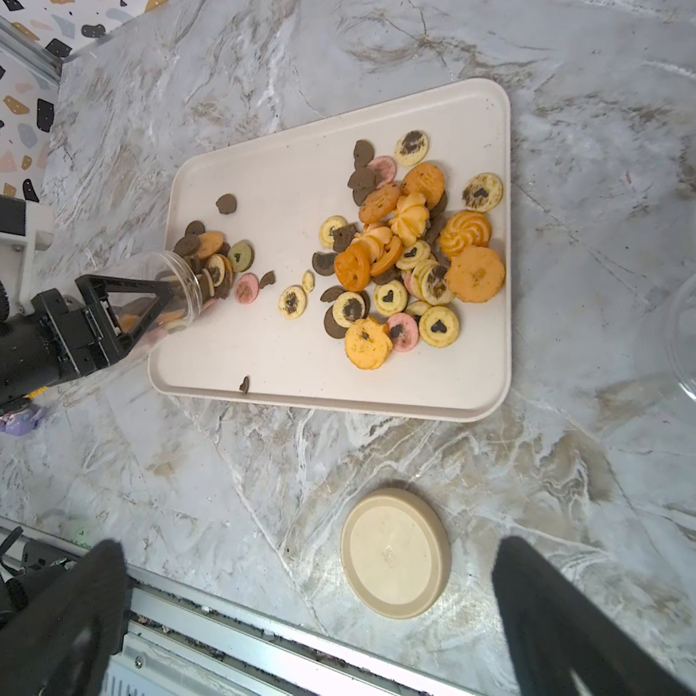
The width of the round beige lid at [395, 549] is 8.4 centimetres.
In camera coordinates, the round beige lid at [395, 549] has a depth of 30.7 centimetres.
